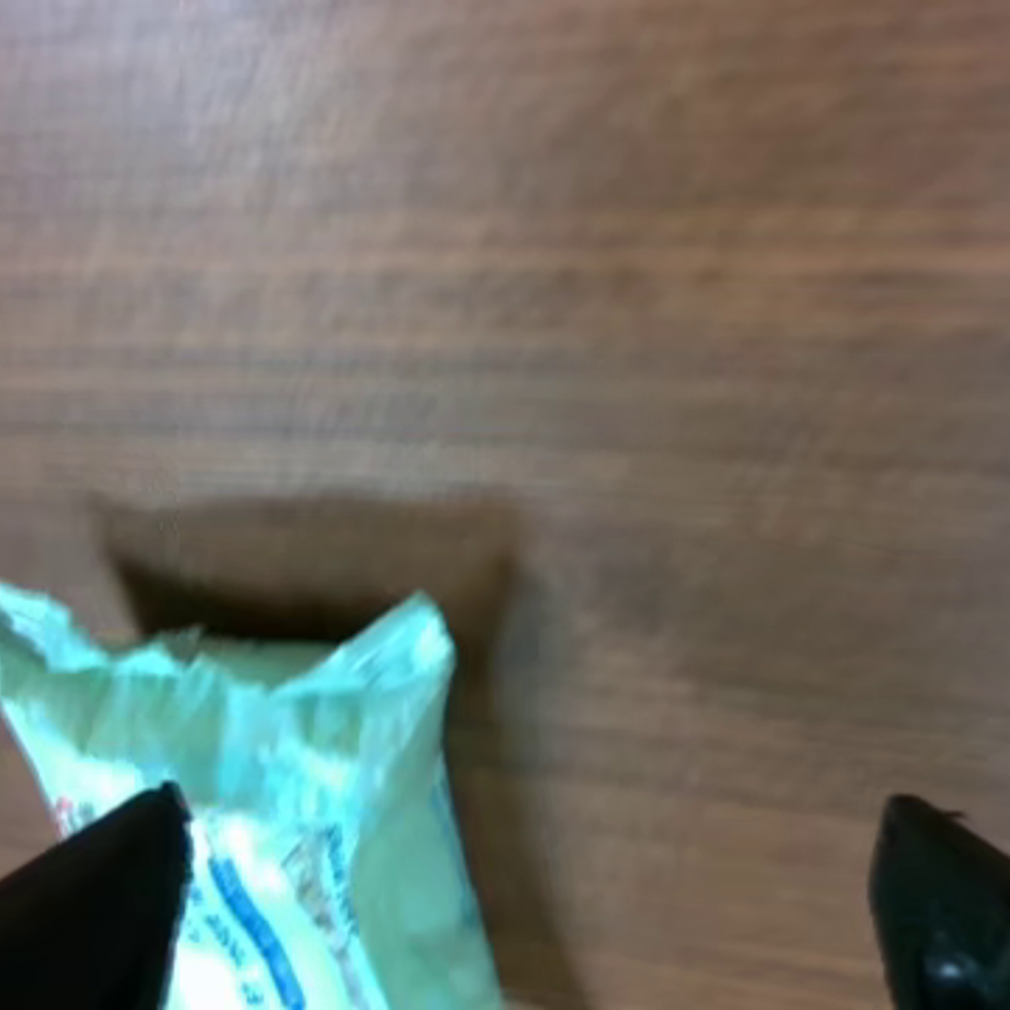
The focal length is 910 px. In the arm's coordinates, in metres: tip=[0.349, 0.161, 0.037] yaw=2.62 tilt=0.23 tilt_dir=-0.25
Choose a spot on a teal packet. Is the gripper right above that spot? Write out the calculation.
Teal packet: pixel (287, 730)
Where the gripper would land: (605, 578)
Offset right in the picture ~ -0.044 m
Offset up in the picture ~ -0.020 m
Picture right, in the arm's axes = (cos(yaw), sin(yaw)) = (cos(2.62), sin(2.62)) = (-0.867, 0.498)
Picture up, in the arm's axes = (-sin(yaw), cos(yaw)) = (-0.498, -0.867)
Move = offset right * picture right + offset up * picture up = -0.044 * (-0.867, 0.498) + (-0.020) * (-0.498, -0.867) = (0.048, -0.005) m
Target = tip + move = (0.349, 0.161) + (0.048, -0.005) = (0.397, 0.156) m
Distance to move = sqrt(0.048**2 + (-0.005)**2) = 0.048 m
Lined up (within 0.02 m)? 0.048 >= 0.02, so no
